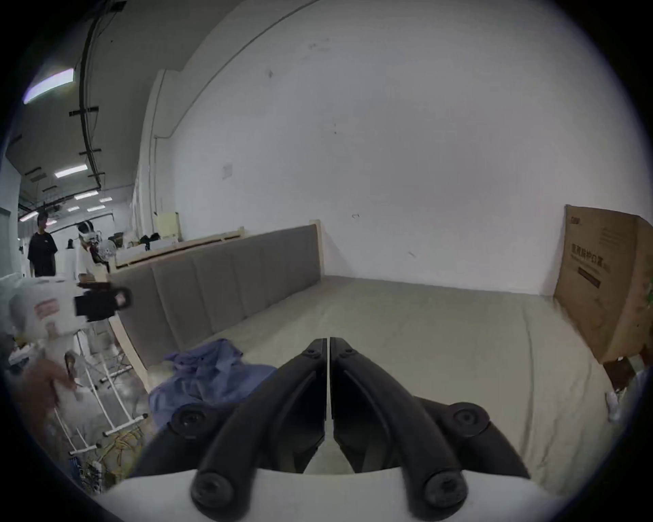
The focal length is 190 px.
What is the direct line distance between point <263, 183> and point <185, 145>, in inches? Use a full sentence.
The straight-line distance between point <263, 183> and point <185, 145> is 88.9 in.

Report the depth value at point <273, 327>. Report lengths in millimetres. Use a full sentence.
The distance between the lens and point <273, 327> is 732 mm.

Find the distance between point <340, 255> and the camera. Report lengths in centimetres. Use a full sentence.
Point <340, 255> has a depth from the camera of 126.9 cm.

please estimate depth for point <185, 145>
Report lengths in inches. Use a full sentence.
Point <185, 145> is at a depth of 86.5 in.

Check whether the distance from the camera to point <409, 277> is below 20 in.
no

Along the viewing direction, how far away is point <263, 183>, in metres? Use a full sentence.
Point <263, 183> lies at roughly 1.479 m from the camera.

